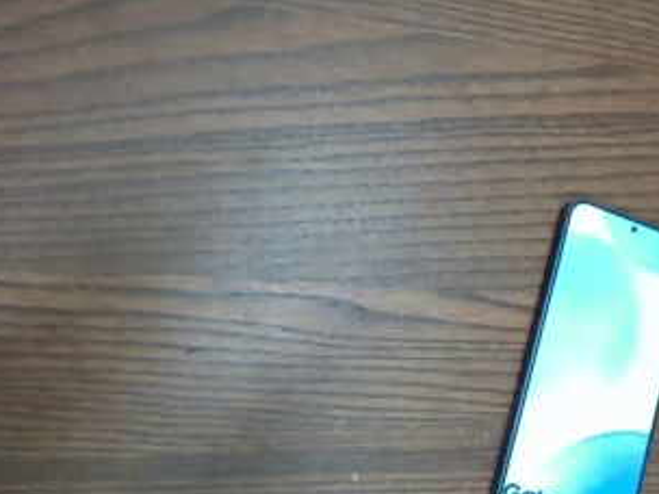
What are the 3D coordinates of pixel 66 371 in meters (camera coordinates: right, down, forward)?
(-0.102, 0.049, 0.285)

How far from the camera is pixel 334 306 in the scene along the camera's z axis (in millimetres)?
310

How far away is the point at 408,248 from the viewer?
32.0 cm

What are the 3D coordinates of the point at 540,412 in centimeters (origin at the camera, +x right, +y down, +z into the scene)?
(9.9, 7.8, 31.7)

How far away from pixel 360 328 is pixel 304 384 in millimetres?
35

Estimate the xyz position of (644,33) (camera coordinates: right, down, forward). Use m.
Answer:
(0.164, -0.111, 0.359)

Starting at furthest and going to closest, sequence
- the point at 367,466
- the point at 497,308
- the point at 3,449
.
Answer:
the point at 497,308, the point at 367,466, the point at 3,449

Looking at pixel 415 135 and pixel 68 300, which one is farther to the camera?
pixel 415 135

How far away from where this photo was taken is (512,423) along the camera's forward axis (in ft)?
1.055

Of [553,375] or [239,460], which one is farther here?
[553,375]

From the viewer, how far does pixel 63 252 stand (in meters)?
0.290

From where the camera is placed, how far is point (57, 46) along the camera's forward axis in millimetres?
298

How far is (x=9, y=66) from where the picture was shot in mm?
293

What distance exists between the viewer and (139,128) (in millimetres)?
301

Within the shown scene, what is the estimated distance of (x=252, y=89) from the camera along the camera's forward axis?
31.3 cm

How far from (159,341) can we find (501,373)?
154 mm

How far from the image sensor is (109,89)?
0.985 feet

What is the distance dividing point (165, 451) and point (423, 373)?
115 mm

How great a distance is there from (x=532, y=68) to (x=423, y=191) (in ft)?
0.280

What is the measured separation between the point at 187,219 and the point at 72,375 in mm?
77

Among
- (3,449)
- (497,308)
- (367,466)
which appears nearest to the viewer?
(3,449)

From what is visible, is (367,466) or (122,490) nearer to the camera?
(122,490)

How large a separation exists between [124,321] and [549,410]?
0.192 meters
